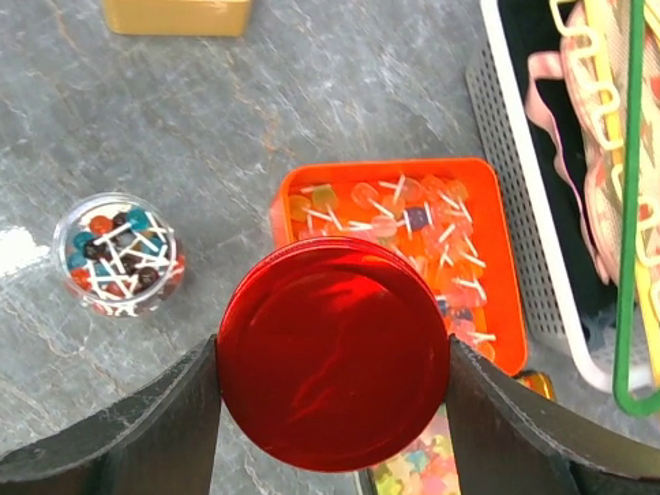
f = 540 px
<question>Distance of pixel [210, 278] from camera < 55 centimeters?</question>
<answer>Yes.</answer>
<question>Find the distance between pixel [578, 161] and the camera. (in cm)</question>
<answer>Around 45.0 centimeters.</answer>
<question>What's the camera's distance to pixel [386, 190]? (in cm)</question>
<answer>Around 47.1 centimeters.</answer>
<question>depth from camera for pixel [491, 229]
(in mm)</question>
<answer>Around 460 millimeters.</answer>
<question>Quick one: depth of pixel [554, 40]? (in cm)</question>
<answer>Around 44.7 centimeters.</answer>
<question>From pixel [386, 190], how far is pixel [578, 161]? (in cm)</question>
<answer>Around 16.4 centimeters.</answer>
